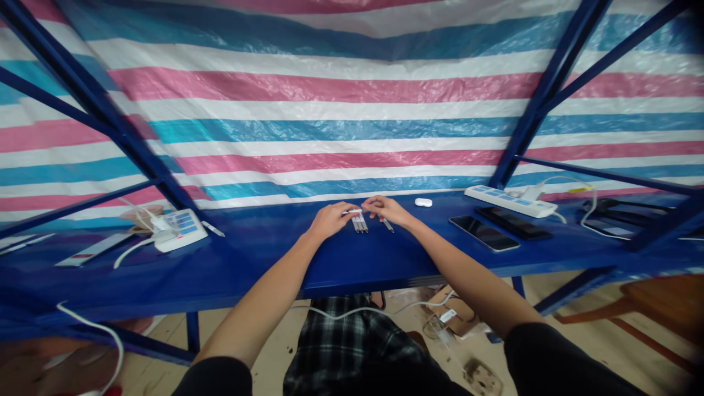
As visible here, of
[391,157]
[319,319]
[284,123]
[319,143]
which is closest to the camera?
[319,319]

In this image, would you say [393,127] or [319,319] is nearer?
[319,319]

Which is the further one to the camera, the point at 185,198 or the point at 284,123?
the point at 185,198

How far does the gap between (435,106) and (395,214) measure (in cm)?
47.9

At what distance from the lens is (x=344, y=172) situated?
0.623 meters

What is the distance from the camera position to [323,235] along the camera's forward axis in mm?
379

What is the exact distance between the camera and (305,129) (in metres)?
0.521

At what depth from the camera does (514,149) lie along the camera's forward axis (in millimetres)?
583

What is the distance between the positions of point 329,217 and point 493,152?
0.664 m

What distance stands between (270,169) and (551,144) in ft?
3.183

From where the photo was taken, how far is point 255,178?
0.607 metres

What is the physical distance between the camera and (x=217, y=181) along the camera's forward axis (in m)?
0.596

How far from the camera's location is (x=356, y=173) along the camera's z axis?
0.638m

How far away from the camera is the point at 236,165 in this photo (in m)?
0.571

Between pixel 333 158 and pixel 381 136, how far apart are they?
0.186 metres

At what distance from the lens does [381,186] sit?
69.0cm

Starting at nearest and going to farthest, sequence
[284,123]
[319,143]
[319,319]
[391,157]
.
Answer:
1. [319,319]
2. [284,123]
3. [319,143]
4. [391,157]

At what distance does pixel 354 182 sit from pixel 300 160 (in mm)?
217

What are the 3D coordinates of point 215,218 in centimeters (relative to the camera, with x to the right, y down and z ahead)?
(-51.8, 9.8, 65.8)

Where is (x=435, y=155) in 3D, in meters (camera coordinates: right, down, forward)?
(0.311, -0.214, 0.641)

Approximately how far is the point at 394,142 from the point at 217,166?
23.72 inches

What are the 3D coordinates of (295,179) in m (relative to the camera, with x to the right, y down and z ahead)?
(-0.194, -0.089, 0.595)

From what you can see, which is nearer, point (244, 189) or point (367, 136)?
point (367, 136)
